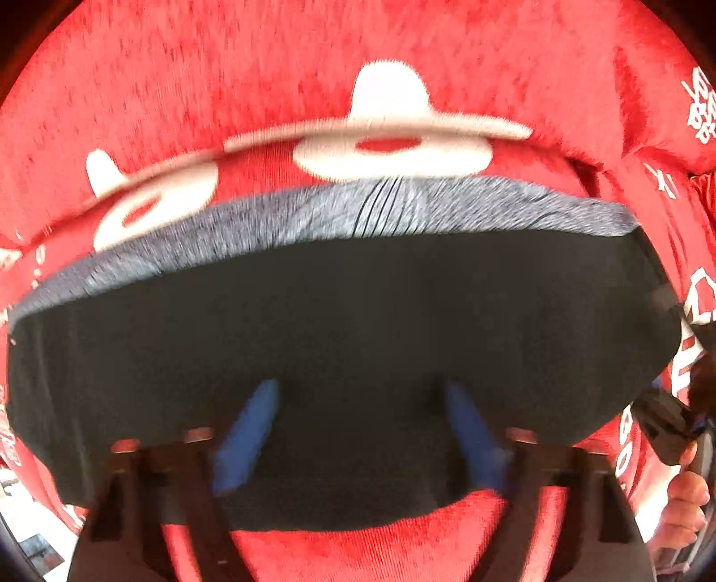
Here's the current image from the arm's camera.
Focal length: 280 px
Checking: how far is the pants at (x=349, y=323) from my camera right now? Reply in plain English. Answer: The depth of the pants at (x=349, y=323) is 11.4 cm.
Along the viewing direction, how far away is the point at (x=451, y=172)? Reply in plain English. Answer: The camera sees the point at (x=451, y=172) at a depth of 12.8 cm.
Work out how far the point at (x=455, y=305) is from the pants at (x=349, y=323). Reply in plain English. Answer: The distance from the point at (x=455, y=305) to the pants at (x=349, y=323) is 4.7 cm.
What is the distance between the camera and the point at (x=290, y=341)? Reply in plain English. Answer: In camera coordinates, the point at (x=290, y=341) has a depth of 11.2 cm.
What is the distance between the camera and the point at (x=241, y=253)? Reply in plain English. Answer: From where the picture was taken, the point at (x=241, y=253) is about 12.1 cm away.
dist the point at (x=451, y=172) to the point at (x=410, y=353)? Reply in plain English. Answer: The Euclidean distance from the point at (x=451, y=172) to the point at (x=410, y=353) measures 9.5 cm.
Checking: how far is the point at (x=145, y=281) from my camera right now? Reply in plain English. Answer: From the viewpoint of this photo, the point at (x=145, y=281) is 11.9 cm away.
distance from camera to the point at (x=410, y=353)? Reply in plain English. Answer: The range from the camera to the point at (x=410, y=353) is 11.2 cm.
